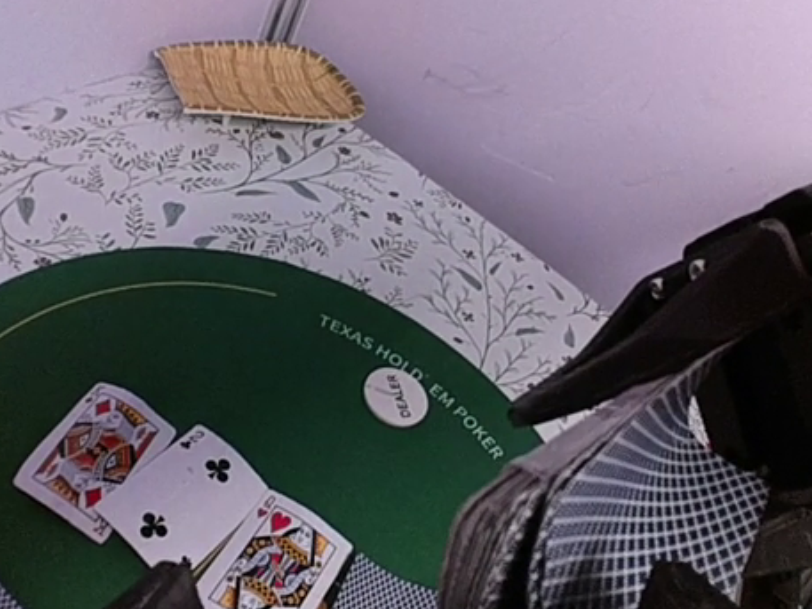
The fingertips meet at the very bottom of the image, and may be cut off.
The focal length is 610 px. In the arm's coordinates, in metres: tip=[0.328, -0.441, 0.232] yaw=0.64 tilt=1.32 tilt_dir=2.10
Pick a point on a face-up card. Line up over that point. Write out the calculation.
Face-up card: pixel (198, 492)
Spot straight below the gripper: (421, 599)
Gap right in the picture ≈ -0.036 m
Gap up in the picture ≈ 0.115 m
Picture right, in the arm's axes = (cos(yaw), sin(yaw)) = (cos(0.64), sin(0.64)) = (0.802, 0.597)
Picture up, in the arm's axes = (-sin(yaw), cos(yaw)) = (-0.597, 0.802)
Move = gap right · picture right + gap up · picture up = -0.036 · (0.802, 0.597) + 0.115 · (-0.597, 0.802) = (-0.098, 0.071) m
New position = tip + move = (0.328, -0.441) + (-0.098, 0.071) = (0.230, -0.370) m
Distance to move = √((-0.098)² + 0.071²) = 0.121 m
Lined up to begin with (within 0.02 m)? 0.121 ≥ 0.02, so no
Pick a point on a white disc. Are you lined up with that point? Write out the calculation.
White disc: pixel (395, 395)
Spot straight below the gripper: (421, 599)
Gap right in the picture ≈ 0.076 m, after correcting for the viewing angle (in raw pixels, the point is left of the landing spot)
Gap up in the picture ≈ 0.228 m
Picture right, in the arm's axes = (cos(yaw), sin(yaw)) = (cos(0.64), sin(0.64)) = (0.802, 0.597)
Picture up, in the arm's axes = (-sin(yaw), cos(yaw)) = (-0.597, 0.802)
Move = gap right · picture right + gap up · picture up = 0.076 · (0.802, 0.597) + 0.228 · (-0.597, 0.802) = (-0.075, 0.228) m
New position = tip + move = (0.328, -0.441) + (-0.075, 0.228) = (0.253, -0.213) m
Distance to move = √((-0.075)² + 0.228²) = 0.240 m
Lined up (within 0.02 m)? 0.240 ≥ 0.02, so no
